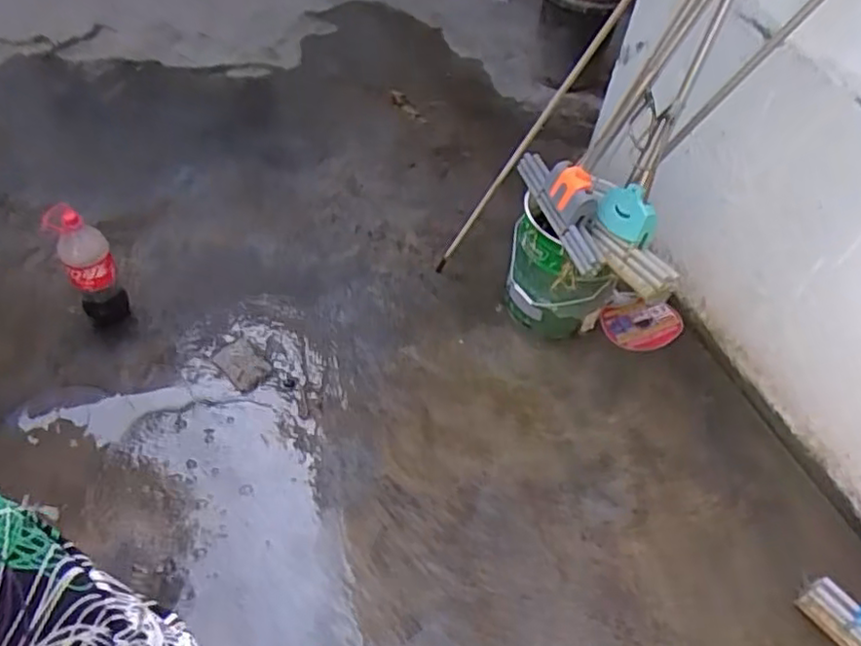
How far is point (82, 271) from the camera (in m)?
1.437
